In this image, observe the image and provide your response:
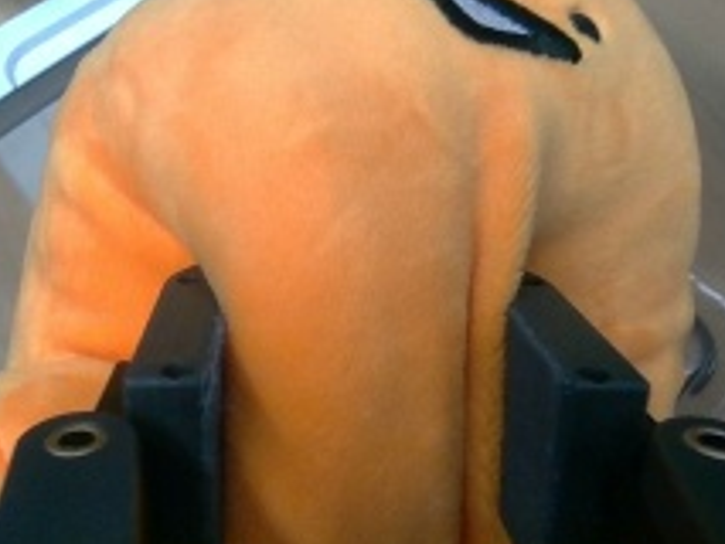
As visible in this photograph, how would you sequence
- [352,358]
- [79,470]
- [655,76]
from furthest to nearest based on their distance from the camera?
[655,76], [352,358], [79,470]

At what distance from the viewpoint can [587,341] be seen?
0.082 meters

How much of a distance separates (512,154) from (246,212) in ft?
0.106

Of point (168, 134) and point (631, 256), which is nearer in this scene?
point (168, 134)

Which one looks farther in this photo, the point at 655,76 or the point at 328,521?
the point at 655,76

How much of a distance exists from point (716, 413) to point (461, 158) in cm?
20.2

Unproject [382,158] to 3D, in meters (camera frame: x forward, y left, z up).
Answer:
(0.080, -0.002, 0.012)

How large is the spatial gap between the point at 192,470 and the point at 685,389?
0.720 ft

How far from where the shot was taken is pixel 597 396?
74mm

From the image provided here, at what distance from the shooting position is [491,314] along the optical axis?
8.9 centimetres

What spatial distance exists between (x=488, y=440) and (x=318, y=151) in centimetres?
3.9

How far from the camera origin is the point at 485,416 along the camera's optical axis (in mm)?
89

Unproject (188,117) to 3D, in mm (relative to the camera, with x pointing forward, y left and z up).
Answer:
(81, 19, 17)

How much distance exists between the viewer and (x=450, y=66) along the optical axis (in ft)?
0.283

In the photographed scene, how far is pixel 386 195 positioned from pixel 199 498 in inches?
1.45

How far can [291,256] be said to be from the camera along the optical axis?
78 mm

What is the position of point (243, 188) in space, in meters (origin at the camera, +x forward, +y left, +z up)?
(0.078, 0.013, 0.009)

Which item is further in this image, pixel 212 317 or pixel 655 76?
pixel 655 76

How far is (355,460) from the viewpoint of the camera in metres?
0.082

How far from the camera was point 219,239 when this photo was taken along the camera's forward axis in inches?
3.15

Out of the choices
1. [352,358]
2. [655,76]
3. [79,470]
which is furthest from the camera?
[655,76]

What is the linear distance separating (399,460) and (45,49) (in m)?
0.295

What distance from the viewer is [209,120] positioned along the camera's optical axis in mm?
80
